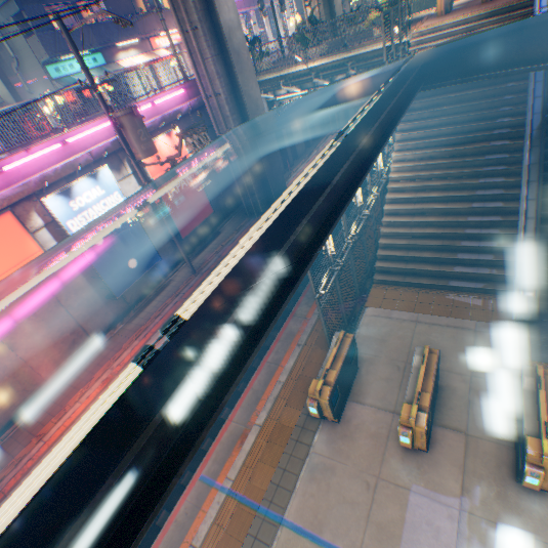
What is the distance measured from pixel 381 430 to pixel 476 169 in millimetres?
8738

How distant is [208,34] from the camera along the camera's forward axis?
13.9 meters

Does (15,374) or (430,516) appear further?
(15,374)

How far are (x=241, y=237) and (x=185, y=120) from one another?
627 cm

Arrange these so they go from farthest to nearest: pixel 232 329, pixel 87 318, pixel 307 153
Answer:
pixel 307 153 > pixel 87 318 > pixel 232 329

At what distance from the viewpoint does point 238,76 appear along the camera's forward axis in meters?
15.1

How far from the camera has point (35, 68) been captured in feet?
67.6

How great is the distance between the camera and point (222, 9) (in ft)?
45.7

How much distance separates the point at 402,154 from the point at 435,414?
29.3ft

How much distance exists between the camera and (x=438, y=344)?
8870mm

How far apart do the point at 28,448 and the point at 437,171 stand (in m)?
16.0

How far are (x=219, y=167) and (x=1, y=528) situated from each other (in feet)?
62.1

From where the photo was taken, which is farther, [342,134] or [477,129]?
[477,129]

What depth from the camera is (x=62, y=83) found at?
21.0m

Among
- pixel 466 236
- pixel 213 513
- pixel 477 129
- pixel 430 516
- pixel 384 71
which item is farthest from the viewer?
pixel 477 129

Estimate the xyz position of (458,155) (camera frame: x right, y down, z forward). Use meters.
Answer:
(6.32, -4.08, 11.23)

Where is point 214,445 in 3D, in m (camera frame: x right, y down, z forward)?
(-1.54, 4.43, 8.47)

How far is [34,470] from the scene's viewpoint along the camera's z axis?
943cm

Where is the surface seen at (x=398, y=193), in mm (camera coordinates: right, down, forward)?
(4539, -2942, 11908)

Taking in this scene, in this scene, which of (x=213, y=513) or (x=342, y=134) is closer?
(x=342, y=134)

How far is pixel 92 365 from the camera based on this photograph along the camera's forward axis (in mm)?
12397

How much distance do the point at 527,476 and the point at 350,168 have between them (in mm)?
6213

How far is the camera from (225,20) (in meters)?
14.1
